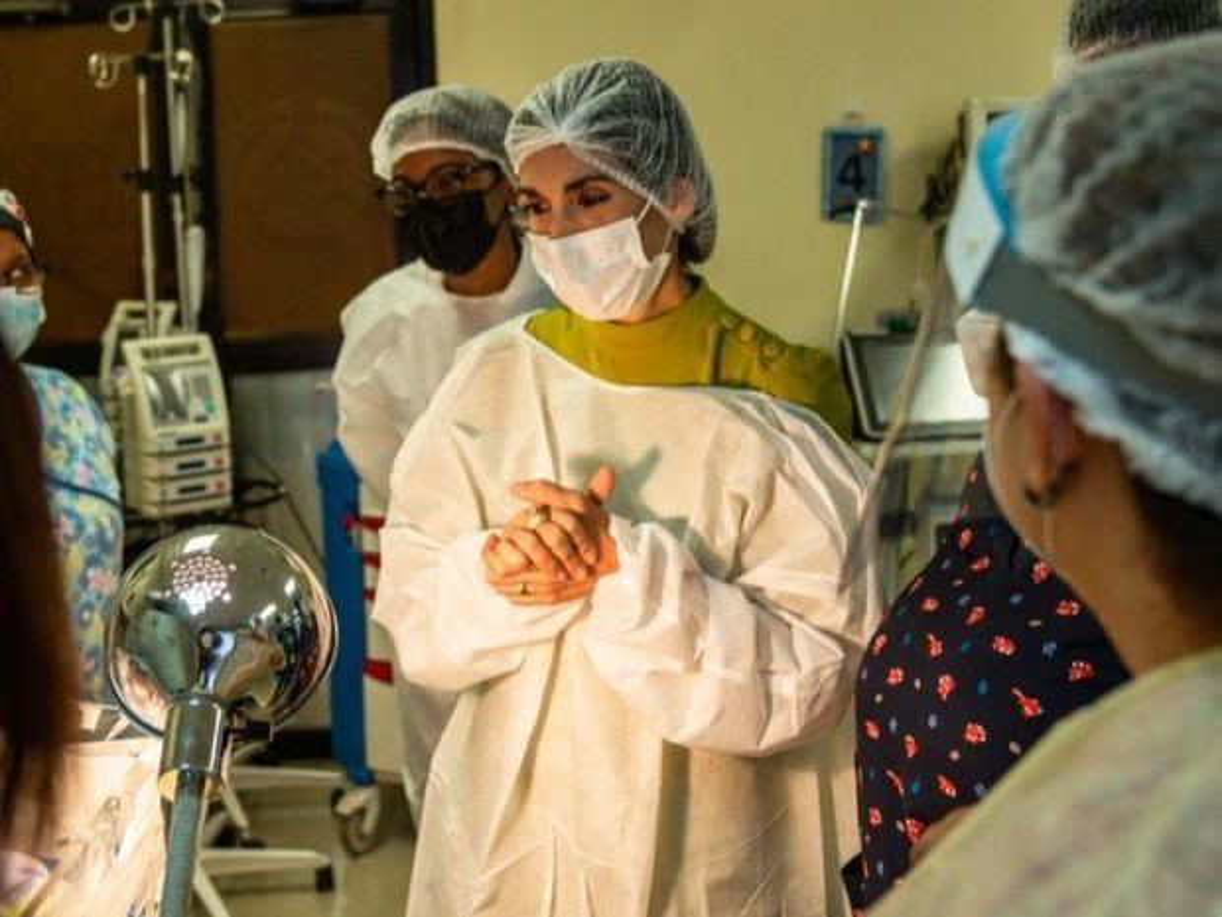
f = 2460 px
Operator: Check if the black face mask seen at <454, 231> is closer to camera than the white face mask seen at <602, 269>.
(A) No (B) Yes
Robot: A
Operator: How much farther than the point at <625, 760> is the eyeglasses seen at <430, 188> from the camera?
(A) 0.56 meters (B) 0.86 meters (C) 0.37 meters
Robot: B
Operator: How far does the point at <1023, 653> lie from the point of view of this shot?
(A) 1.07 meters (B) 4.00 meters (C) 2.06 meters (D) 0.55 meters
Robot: C
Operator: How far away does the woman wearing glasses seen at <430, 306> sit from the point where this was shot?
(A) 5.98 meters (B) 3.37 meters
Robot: B
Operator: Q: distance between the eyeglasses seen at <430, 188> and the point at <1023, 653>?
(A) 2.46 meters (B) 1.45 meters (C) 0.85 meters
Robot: B
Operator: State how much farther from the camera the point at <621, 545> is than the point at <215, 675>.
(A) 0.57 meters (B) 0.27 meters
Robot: A
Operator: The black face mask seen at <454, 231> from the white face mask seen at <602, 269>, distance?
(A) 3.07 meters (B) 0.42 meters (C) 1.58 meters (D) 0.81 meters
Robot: D
